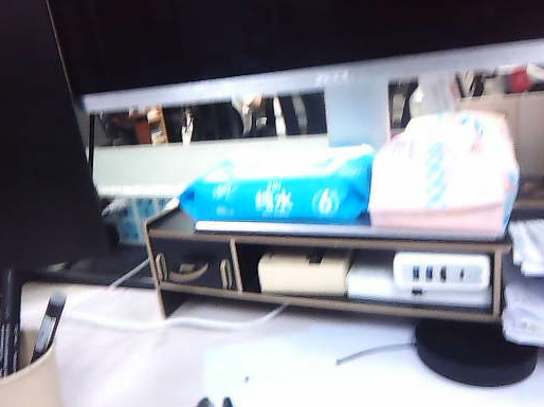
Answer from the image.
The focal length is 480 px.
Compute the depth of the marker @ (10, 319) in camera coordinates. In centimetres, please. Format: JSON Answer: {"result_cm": 36.2}
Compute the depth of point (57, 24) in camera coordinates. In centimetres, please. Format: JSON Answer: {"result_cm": 55.7}
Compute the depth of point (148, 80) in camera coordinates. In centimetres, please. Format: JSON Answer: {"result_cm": 54.5}
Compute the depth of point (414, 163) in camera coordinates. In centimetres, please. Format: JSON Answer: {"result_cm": 41.8}
